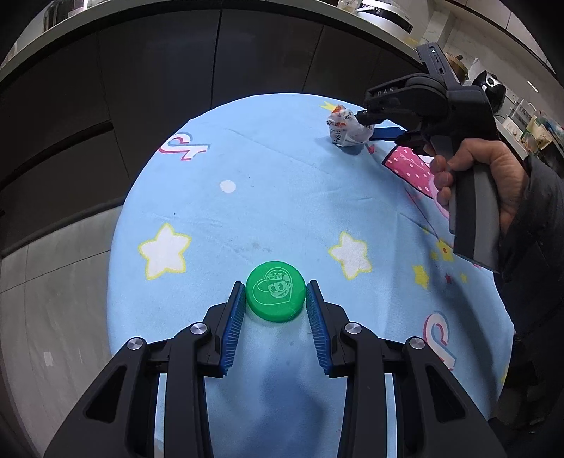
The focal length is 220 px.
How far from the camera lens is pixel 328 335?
0.07 metres

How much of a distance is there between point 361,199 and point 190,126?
19.9 centimetres

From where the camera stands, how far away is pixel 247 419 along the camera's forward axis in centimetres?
8.7

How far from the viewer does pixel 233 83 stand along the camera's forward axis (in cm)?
55.5

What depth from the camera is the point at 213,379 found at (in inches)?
3.83

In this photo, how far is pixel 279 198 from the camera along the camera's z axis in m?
0.17

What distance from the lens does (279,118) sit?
246 millimetres

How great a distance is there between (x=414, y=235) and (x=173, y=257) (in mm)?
216

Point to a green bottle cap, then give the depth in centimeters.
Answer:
[276,296], 12.0 centimeters

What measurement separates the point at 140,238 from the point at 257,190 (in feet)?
0.33

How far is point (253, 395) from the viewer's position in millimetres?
97

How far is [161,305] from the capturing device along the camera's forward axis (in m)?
0.11

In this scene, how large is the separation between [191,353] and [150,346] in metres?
0.02

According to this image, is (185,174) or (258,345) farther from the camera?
(185,174)

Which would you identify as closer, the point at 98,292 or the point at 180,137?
the point at 180,137

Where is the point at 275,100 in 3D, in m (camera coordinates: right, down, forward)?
(-0.002, -0.204, 0.278)

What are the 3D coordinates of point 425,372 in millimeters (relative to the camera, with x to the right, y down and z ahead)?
(48, 44, 47)

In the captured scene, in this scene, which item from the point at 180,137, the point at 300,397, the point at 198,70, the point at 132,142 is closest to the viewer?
the point at 300,397
